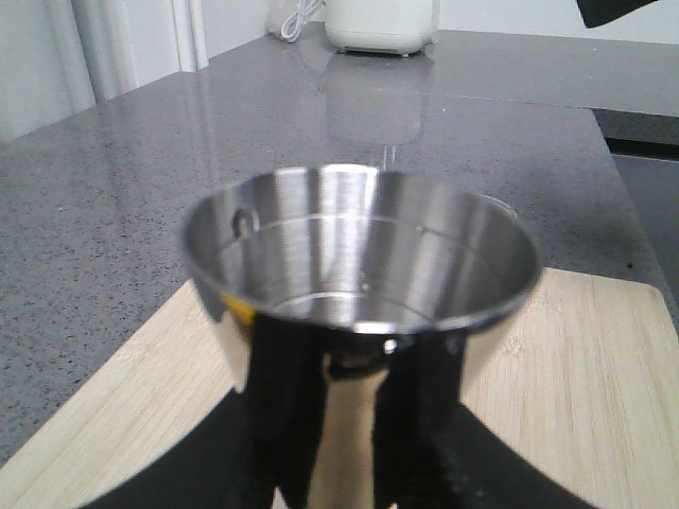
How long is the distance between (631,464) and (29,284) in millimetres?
354

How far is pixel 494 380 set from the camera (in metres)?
0.257

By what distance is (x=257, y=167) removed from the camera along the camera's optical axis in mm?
525

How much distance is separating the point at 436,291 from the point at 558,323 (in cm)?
20.7

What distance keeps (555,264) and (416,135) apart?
28.0 centimetres

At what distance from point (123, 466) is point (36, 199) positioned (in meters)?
0.317

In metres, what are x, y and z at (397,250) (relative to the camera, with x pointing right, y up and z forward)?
(0.013, -0.004, 0.119)

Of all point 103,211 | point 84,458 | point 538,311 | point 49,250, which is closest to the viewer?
point 84,458

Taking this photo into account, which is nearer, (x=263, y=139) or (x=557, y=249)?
(x=557, y=249)

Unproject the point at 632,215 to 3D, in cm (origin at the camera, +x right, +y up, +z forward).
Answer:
(25.0, 1.5, 45.1)

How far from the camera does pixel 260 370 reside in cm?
6.6

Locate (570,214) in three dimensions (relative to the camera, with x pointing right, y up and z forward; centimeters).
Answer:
(19.7, 1.6, 45.1)

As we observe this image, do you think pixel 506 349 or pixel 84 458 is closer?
pixel 84 458

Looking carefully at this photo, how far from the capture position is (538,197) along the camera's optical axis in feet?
1.569

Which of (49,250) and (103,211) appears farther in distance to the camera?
(103,211)

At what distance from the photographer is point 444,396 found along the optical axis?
0.221 feet

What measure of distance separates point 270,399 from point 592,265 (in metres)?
0.368

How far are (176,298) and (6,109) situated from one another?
41.3 cm

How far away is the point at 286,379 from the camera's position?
6.3 cm

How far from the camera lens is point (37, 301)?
1.085 feet

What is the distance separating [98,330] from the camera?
30.9 centimetres

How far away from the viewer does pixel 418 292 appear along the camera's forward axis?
12.1 centimetres

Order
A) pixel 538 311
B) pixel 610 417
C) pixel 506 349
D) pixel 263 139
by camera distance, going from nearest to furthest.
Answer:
1. pixel 610 417
2. pixel 506 349
3. pixel 538 311
4. pixel 263 139
